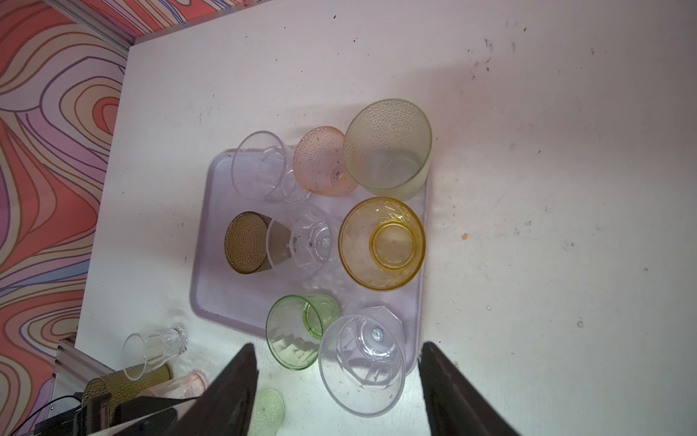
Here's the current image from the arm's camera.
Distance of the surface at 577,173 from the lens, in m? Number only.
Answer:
0.25
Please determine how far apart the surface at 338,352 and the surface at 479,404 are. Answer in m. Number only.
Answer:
0.23
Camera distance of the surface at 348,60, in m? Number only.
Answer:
0.37
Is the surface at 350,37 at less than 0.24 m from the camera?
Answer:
No.
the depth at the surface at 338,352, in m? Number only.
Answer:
0.27
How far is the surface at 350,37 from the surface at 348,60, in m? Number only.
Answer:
0.03
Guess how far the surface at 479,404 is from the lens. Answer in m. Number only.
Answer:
0.06
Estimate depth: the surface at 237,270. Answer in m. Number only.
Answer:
0.31
